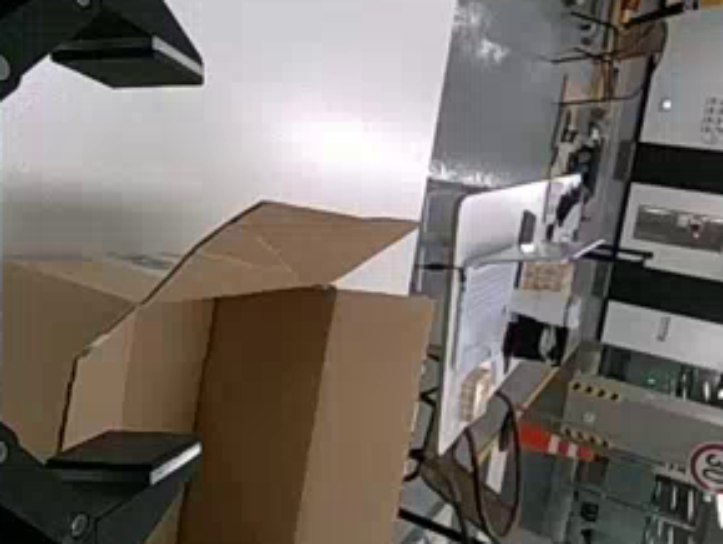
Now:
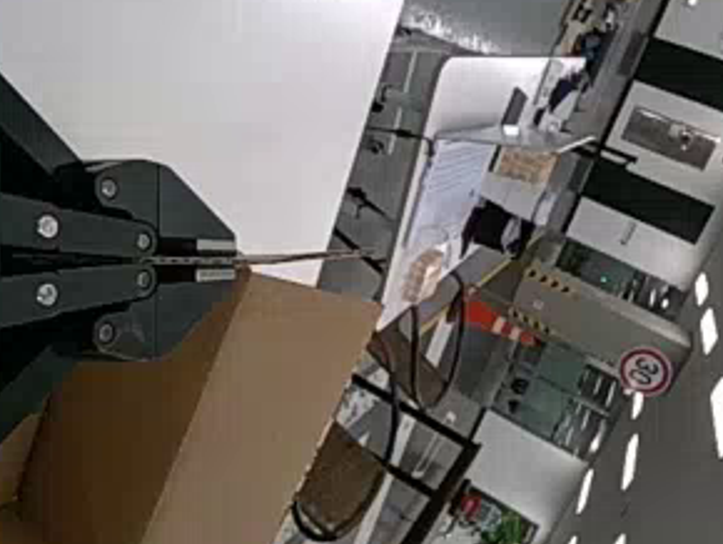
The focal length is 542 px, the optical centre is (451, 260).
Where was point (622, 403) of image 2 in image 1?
[705, 512]
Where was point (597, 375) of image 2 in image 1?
[670, 486]
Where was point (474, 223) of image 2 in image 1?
[511, 338]
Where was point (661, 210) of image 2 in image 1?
[691, 299]
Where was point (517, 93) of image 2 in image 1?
[527, 215]
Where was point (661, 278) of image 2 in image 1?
[711, 368]
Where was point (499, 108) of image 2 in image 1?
[514, 230]
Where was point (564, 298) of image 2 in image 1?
[615, 406]
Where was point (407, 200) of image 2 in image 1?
[449, 326]
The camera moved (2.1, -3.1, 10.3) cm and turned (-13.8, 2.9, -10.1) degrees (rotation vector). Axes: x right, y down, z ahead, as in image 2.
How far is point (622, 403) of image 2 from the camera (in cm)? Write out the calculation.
Match in image 1: (705, 512)
Lens distortion: small
With the camera's turn undone = (705, 512) rotated by (13.8, -2.9, 10.1) degrees = (621, 397)
Parallax in y = 397 − 403 = -6 px, too small to triangulate
Depth ≈ 1002.5 cm
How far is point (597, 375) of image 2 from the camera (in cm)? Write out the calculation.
Match in image 1: (670, 486)
Lens distortion: small
With the camera's turn undone = (670, 486) rotated by (13.8, -2.9, 10.1) degrees = (596, 371)
Parallax in y = 371 − 375 = -4 px, too small to triangulate
Depth ≈ 1010.8 cm
